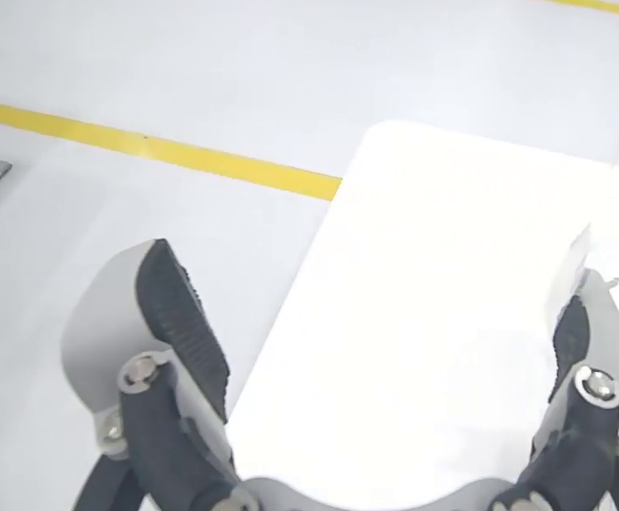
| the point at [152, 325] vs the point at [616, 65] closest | The point at [152, 325] |
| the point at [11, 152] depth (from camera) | 1.7 m |
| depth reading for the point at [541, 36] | 1.6 m |
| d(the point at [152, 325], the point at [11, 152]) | 2.0 m |
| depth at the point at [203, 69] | 1.8 m |
